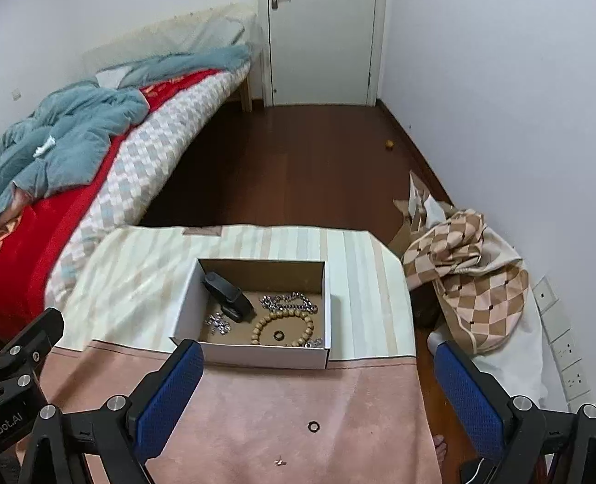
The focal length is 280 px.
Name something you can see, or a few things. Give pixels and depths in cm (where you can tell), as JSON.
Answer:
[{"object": "box", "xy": [256, 357], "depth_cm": 30.0}, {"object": "shiny black ring", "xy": [315, 426]}, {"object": "glossy metal chain", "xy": [291, 304]}, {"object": "matt black plastic case", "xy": [229, 295], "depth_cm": 34.9}]

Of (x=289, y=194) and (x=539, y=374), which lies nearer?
(x=539, y=374)

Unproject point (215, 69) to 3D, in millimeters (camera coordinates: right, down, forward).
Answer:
(-496, -1017, 1395)

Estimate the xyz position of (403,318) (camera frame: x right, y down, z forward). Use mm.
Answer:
(146, 105, 363)

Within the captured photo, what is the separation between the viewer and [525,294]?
53.2 cm

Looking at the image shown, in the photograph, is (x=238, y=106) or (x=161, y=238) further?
(x=238, y=106)

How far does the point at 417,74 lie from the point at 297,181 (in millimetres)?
949

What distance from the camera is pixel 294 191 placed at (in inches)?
51.90

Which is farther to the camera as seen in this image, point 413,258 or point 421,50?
point 421,50

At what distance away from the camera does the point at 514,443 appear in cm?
4.1

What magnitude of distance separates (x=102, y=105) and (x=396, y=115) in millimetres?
1758

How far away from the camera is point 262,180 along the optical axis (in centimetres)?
138.7

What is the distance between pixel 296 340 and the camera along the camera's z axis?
35.0 cm

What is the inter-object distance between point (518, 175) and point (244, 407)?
922mm

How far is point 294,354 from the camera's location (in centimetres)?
28.7

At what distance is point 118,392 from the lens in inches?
11.50

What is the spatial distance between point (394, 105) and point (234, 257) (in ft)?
6.102

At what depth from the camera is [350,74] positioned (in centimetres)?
197.5
